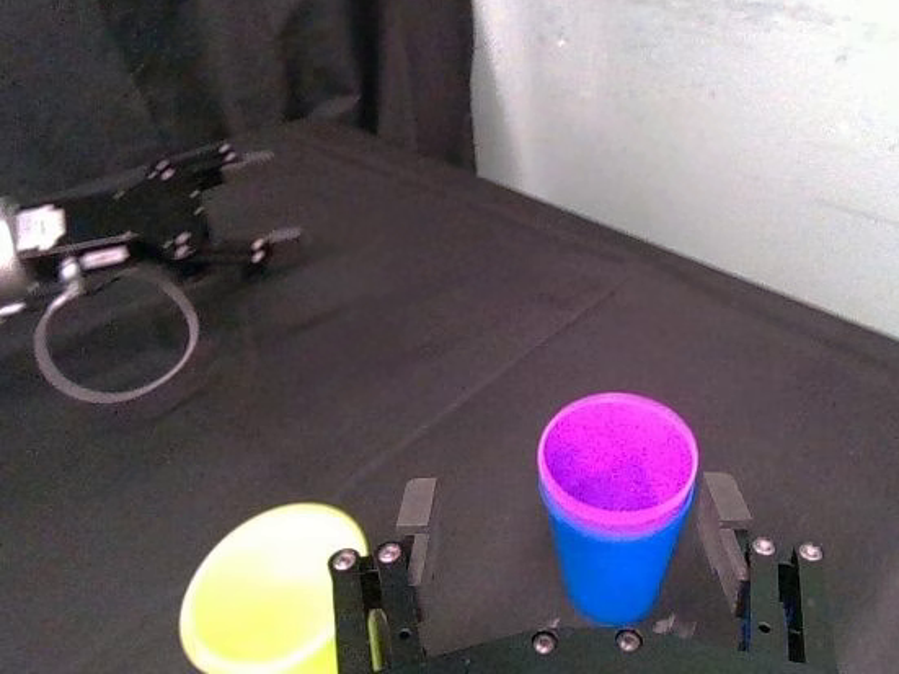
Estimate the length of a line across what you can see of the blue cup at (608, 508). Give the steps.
Real size: about 5.7 cm
Endpoints: (544, 502), (687, 517)
Apparent size = sqrt((687 - 544)^2 + (517 - 502)^2) = 144 px
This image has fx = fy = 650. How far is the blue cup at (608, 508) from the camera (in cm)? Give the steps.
Depth = focal length * real size / apparent size = 650 * 5.7 / 144 = 25.7 cm
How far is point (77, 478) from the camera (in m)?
0.38
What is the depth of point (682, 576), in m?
0.31
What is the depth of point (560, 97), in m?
0.95
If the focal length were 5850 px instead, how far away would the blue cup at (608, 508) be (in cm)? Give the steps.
Depth = focal length * real size / apparent size = 5850 * 5.7 / 144 = 231.6 cm
